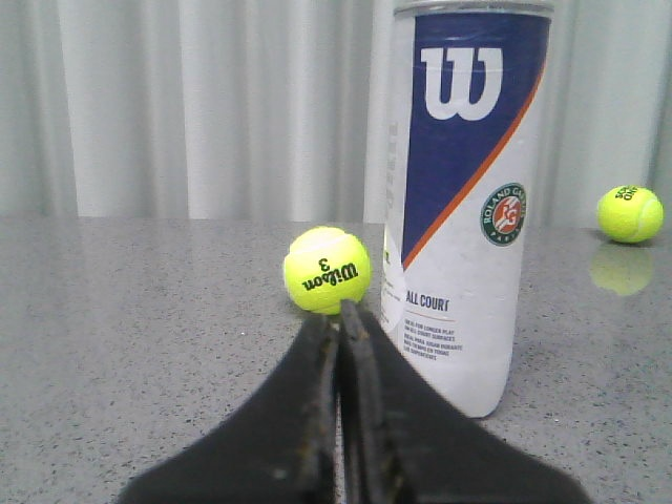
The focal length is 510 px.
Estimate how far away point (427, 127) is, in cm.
23.9
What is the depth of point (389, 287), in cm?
27.8
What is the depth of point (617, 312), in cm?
42.0
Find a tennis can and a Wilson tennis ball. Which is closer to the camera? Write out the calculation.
Tennis can: at (464, 210), depth: about 24.1 cm
Wilson tennis ball: at (327, 271), depth: about 37.4 cm
Comparison: 24.1 < 37.4
Closer to the camera: tennis can
